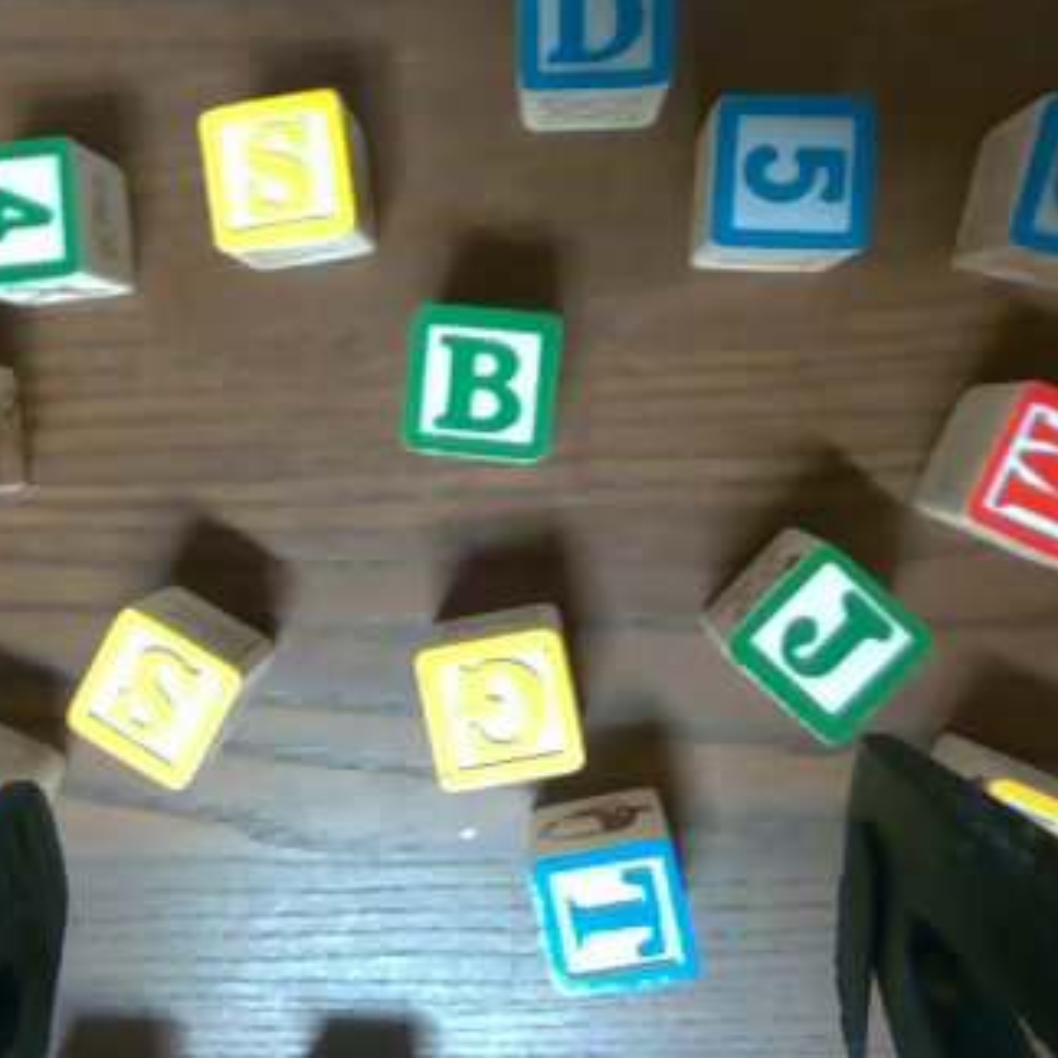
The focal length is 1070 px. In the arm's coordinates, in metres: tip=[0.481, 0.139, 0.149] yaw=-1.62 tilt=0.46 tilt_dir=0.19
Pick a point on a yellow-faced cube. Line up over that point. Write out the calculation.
Yellow-faced cube: pixel (492, 669)
Going straight down, the gripper lands at: (493, 647)
Offset right in the image ≈ 0.000 m
Offset up in the image ≈ -0.004 m
Image right, in the arm's axes = (cos(yaw), sin(yaw)) = (cos(-1.62), sin(-1.62)) = (-0.049, -0.999)
Image up, in the arm's axes = (-sin(yaw), cos(yaw)) = (0.999, -0.049)
Move = offset right × image right + offset up × image up = 0.000 × (-0.049, -0.999) + (-0.004) × (0.999, -0.049) = (-0.004, 0.000) m
Goal = tip + move = (0.481, 0.139) + (-0.004, 0.000) = (0.477, 0.139) m
Length of the move = √((-0.004)² + 0.000²) = 0.004 m
Lined up already (within 0.02 m)? 0.004 < 0.02, so yes
